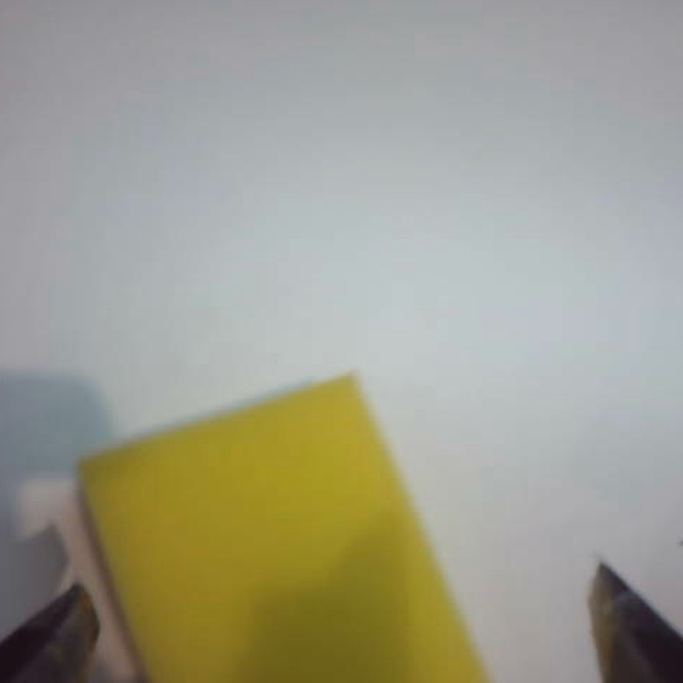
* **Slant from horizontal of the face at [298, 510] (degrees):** 0
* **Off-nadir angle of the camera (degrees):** 25
